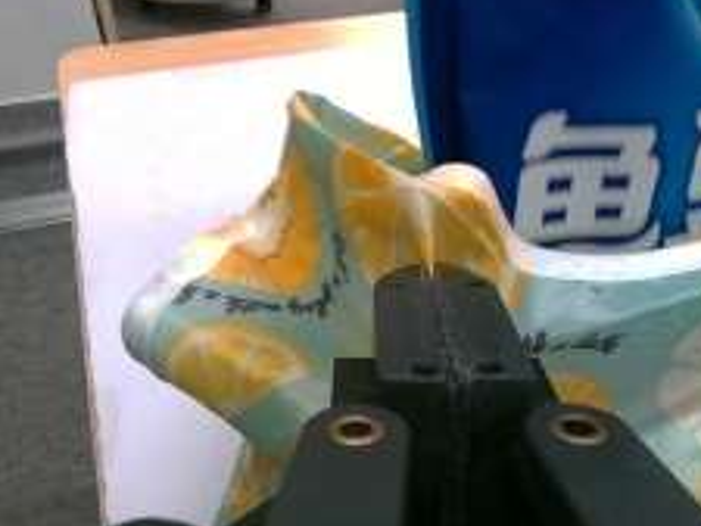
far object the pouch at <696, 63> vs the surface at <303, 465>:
pouch at <696, 63>
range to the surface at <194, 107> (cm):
44.9
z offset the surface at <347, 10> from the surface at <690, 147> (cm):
187.5
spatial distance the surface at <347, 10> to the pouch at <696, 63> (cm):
201.4
